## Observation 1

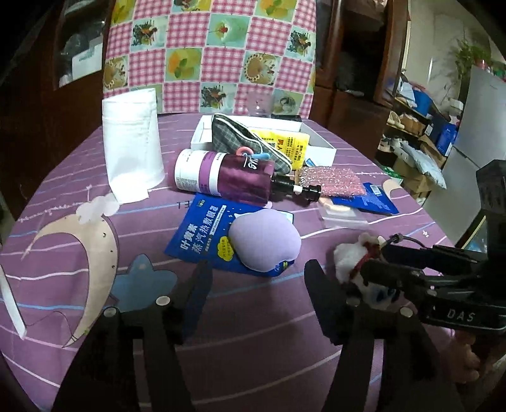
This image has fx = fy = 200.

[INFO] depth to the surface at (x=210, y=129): 0.414 meters
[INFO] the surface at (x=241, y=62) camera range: 0.471 meters
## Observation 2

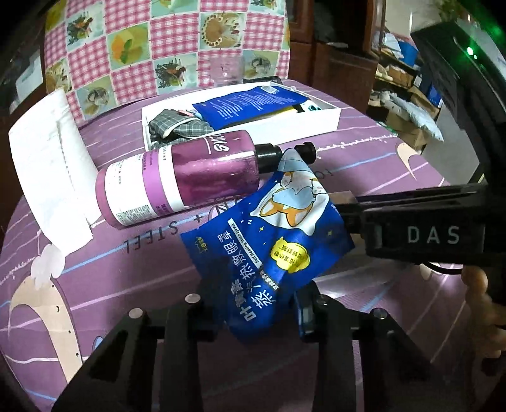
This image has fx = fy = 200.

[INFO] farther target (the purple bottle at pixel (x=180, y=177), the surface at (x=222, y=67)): the surface at (x=222, y=67)
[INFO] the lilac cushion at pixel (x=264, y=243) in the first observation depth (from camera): 0.172 meters
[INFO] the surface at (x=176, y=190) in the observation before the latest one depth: 0.255 meters
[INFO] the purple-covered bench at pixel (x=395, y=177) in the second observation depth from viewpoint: 0.204 meters
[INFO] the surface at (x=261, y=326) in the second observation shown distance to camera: 0.094 meters
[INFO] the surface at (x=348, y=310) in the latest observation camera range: 0.071 meters
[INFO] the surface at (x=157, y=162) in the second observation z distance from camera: 0.122 meters
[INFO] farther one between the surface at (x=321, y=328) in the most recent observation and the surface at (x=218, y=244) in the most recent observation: the surface at (x=218, y=244) in the most recent observation
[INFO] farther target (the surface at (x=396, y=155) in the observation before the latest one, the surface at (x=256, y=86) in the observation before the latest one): the surface at (x=396, y=155) in the observation before the latest one
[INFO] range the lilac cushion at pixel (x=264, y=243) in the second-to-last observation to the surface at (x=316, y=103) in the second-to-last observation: 0.707 meters
